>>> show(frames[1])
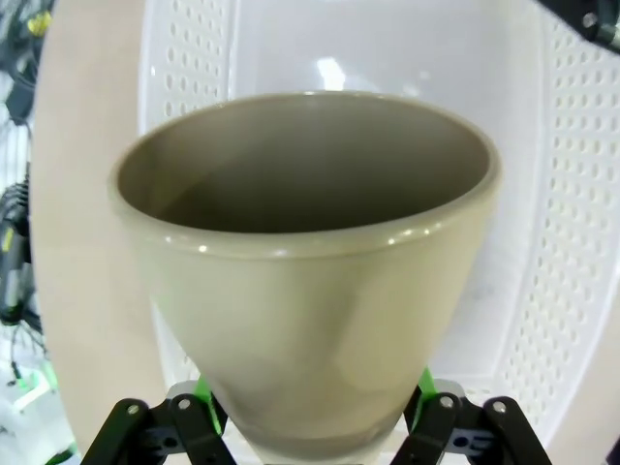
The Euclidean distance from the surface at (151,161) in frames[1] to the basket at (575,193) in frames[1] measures 19.1 centimeters.
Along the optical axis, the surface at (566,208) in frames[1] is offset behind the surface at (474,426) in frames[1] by 7.2 centimeters.
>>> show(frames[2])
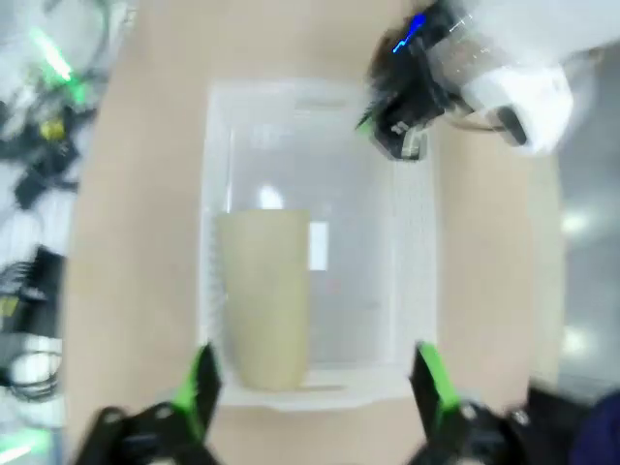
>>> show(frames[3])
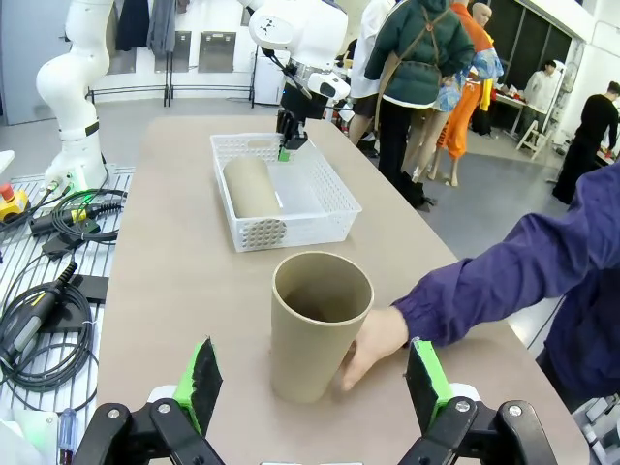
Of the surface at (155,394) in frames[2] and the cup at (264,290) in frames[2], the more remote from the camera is the surface at (155,394) in frames[2].
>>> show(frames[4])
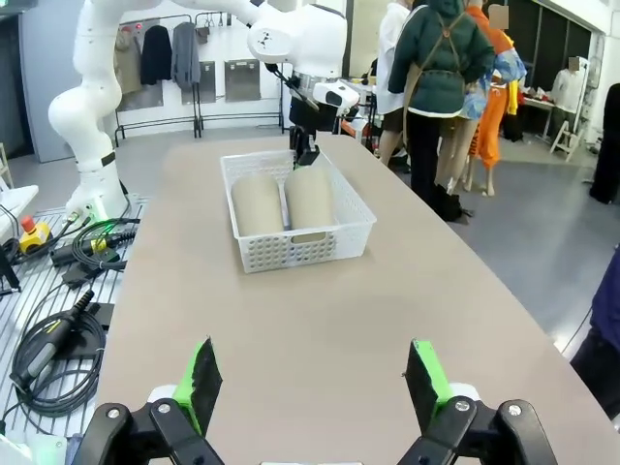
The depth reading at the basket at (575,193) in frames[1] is 14.6 centimeters.
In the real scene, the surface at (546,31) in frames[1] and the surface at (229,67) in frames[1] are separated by 20.3 centimeters, point to point.
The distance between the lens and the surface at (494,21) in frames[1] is 16.2 centimeters.
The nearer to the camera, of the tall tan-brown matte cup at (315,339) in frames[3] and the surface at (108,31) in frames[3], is the tall tan-brown matte cup at (315,339) in frames[3].
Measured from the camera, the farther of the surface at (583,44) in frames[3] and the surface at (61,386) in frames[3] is the surface at (583,44) in frames[3].
